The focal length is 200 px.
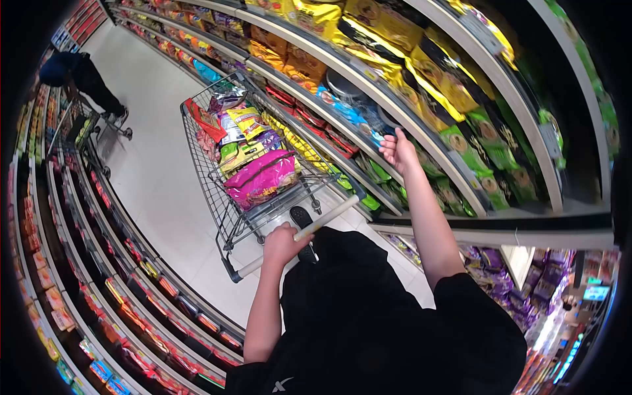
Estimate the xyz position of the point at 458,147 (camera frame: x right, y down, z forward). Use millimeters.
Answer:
(405, -151, 473)

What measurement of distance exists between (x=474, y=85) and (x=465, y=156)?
24.8 cm

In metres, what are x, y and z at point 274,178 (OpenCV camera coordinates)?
(-0.152, -0.072, 0.691)

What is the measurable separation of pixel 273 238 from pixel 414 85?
0.565 meters

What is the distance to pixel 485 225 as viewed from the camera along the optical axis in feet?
2.975

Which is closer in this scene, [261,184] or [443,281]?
[443,281]

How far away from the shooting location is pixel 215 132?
2.731 feet

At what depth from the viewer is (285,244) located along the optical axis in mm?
547

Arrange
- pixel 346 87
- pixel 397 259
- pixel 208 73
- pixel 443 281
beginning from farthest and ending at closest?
1. pixel 397 259
2. pixel 208 73
3. pixel 346 87
4. pixel 443 281

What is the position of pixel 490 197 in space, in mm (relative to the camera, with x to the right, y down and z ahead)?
(590, -7, 507)

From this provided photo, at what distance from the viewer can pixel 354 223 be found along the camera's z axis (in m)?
1.612

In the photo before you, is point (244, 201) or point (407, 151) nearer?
point (407, 151)

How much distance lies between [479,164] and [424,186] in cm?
20.8

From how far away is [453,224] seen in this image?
1.189m

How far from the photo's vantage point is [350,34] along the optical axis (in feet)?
1.267

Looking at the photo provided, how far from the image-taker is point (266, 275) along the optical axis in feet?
1.613

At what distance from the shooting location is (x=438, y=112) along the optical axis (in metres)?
0.420

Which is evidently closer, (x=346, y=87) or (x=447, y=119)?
(x=447, y=119)

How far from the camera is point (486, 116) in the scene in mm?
316

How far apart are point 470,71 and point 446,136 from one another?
0.248 m

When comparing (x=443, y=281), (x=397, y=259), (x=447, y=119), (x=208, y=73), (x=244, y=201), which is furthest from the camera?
(x=397, y=259)

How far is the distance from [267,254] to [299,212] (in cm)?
91.1

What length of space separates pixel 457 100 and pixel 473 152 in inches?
6.49
